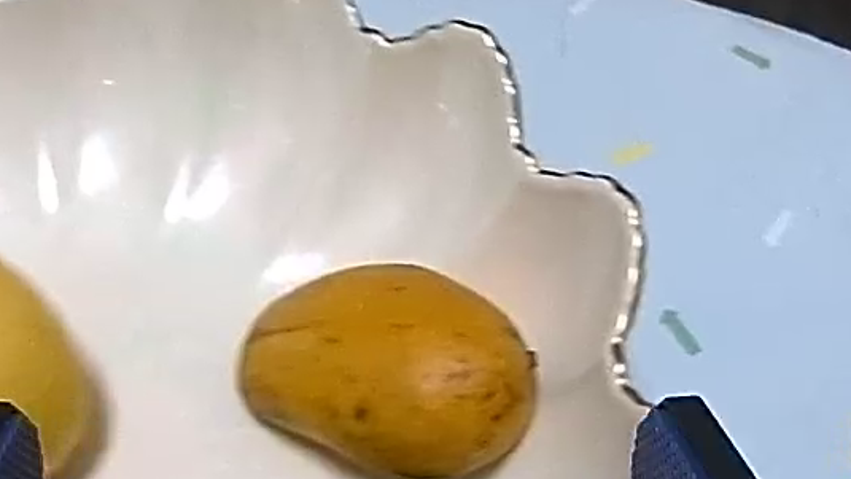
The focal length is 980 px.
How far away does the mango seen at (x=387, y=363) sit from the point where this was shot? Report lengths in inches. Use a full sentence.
The range from the camera to the mango seen at (x=387, y=363) is 8.2 in.
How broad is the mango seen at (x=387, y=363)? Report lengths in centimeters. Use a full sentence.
The mango seen at (x=387, y=363) is roughly 4.7 cm across.
